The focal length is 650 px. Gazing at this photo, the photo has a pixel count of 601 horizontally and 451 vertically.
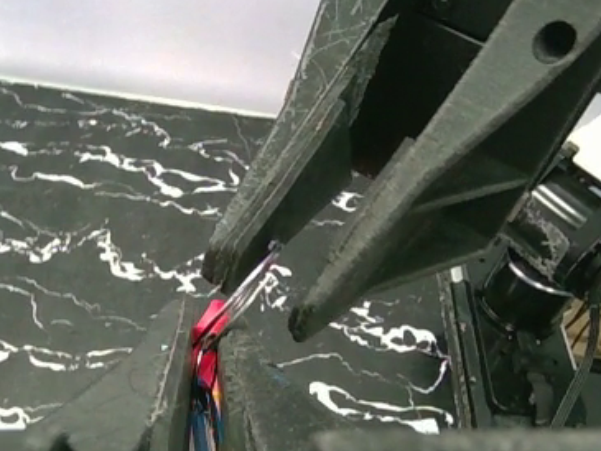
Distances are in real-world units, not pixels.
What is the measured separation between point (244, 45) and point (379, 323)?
34.1 centimetres

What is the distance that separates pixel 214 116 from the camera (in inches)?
27.22

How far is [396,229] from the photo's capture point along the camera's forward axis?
13.8cm

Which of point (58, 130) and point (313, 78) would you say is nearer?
point (313, 78)

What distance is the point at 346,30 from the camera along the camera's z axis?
0.493 ft

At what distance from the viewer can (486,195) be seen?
18.5cm

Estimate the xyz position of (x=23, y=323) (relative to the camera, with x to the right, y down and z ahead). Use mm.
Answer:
(-206, 73, 458)

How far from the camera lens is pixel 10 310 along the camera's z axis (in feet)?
1.523

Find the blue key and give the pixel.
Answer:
[201,437]

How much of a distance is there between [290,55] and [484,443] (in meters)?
0.691

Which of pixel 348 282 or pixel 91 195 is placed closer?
pixel 348 282

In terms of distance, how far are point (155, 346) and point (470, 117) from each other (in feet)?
0.261

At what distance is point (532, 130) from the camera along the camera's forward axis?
17.4 centimetres

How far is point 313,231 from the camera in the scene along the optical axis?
1.931 feet

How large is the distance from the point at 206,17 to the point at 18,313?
14.57 inches

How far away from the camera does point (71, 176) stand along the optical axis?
58.3 centimetres

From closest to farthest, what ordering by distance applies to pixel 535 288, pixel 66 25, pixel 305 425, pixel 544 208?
pixel 305 425 < pixel 544 208 < pixel 535 288 < pixel 66 25

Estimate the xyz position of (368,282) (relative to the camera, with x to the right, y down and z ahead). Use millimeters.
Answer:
(14, 12, 144)
